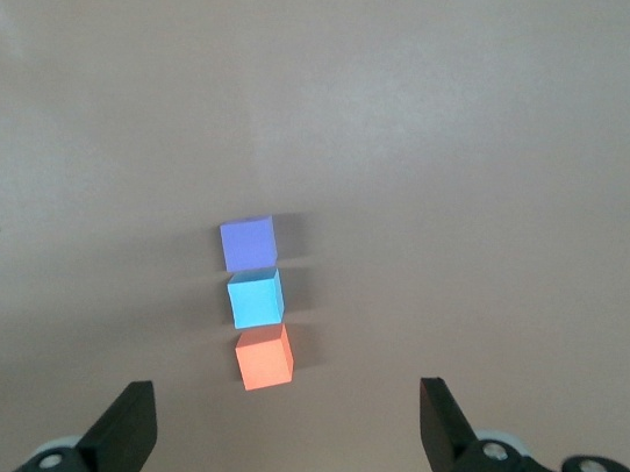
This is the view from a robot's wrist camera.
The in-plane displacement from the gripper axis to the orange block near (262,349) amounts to 5.8 cm left and 15.3 cm down.
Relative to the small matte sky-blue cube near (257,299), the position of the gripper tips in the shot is lower.
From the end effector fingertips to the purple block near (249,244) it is 40.5 cm.
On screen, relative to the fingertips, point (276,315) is higher.
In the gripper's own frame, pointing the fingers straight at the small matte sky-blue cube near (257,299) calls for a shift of 6.3 cm left and 8.6 cm down.
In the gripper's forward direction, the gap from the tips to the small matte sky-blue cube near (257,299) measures 40.6 cm.
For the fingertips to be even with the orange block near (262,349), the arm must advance 40.8 cm.
